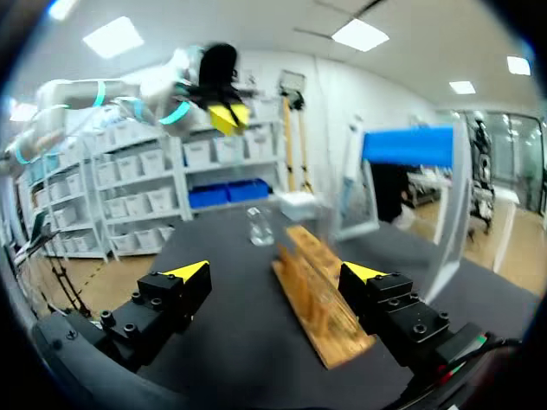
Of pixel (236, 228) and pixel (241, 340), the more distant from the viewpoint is pixel (236, 228).
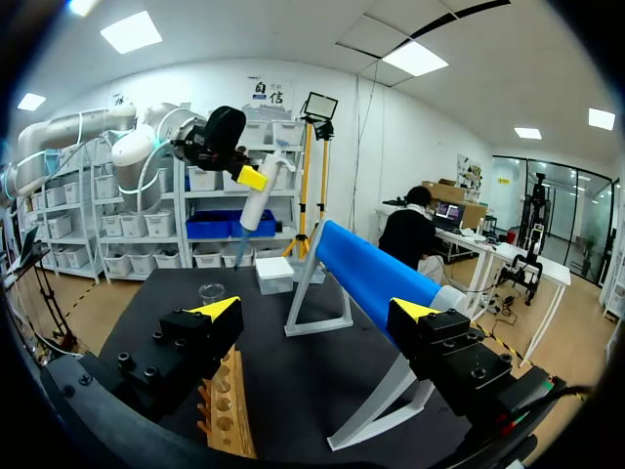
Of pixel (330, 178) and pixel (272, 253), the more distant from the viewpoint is pixel (330, 178).
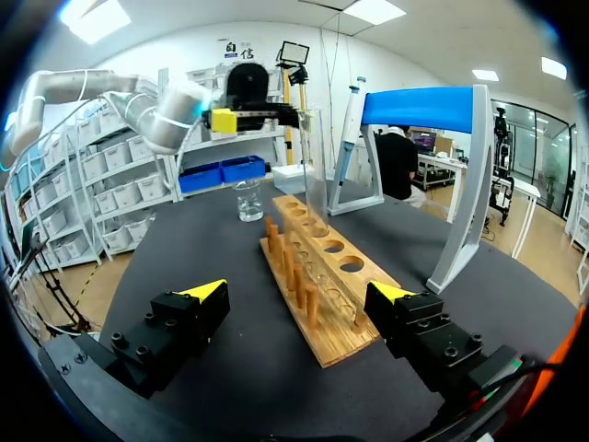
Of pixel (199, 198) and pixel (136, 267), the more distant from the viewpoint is pixel (199, 198).
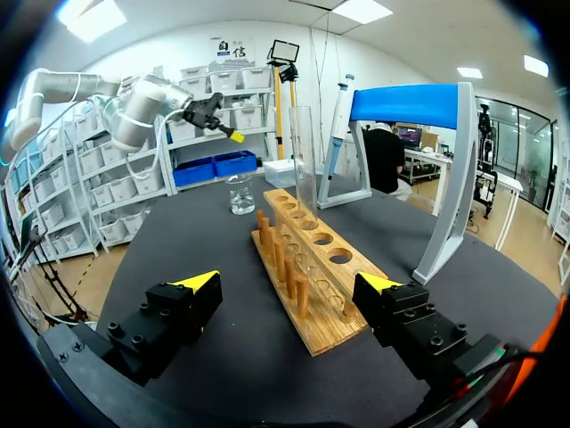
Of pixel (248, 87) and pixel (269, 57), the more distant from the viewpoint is pixel (248, 87).
